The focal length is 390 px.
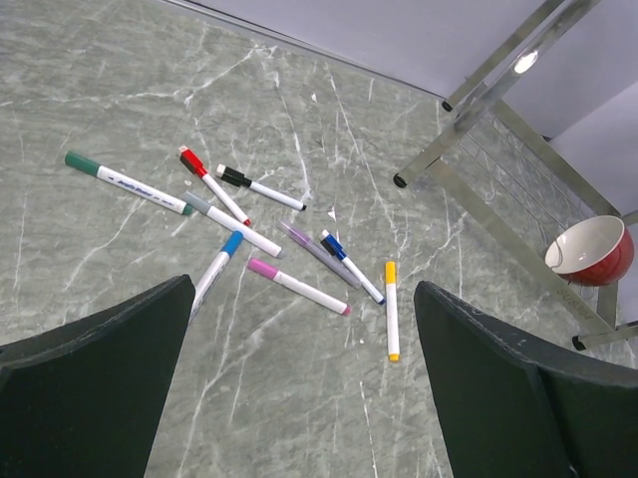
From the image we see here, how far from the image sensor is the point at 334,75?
2.038 feet

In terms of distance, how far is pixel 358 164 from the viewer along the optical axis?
0.555 metres

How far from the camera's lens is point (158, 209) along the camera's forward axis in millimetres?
390

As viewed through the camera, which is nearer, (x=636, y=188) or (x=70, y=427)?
(x=70, y=427)

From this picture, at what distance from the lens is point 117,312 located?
104mm

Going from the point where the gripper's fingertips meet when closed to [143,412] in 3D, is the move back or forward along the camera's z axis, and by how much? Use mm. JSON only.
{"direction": "back", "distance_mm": 40}

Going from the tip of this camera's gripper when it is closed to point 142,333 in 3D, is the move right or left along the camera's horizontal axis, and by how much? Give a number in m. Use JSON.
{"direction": "left", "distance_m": 0.043}

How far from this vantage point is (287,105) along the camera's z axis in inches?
21.31

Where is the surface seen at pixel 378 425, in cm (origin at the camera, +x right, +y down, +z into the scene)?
(6.2, 18.9, 39.8)

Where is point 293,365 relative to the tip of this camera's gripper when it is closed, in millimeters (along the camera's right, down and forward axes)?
(-18, 105, 236)

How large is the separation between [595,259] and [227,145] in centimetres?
55.4

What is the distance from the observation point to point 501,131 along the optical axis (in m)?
0.797

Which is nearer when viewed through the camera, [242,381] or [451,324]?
[451,324]

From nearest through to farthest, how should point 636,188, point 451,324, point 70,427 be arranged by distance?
1. point 70,427
2. point 451,324
3. point 636,188

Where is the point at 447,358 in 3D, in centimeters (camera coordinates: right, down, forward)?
(3.8, 3.5, 11.4)

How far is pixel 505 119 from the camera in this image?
0.713 metres

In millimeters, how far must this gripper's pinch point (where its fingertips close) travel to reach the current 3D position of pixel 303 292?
273

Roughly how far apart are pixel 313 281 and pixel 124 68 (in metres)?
0.327

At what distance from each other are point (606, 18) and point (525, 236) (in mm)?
398

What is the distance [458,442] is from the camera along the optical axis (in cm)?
10.5

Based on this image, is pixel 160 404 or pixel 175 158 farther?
pixel 175 158

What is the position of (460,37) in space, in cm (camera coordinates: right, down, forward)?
(24.4, -35.1, 66.3)

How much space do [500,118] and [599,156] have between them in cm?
28.9

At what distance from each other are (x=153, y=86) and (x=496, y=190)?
0.574 m

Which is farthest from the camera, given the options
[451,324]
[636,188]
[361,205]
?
[636,188]

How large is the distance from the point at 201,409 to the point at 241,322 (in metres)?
0.085

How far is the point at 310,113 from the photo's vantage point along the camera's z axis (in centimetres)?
55.6
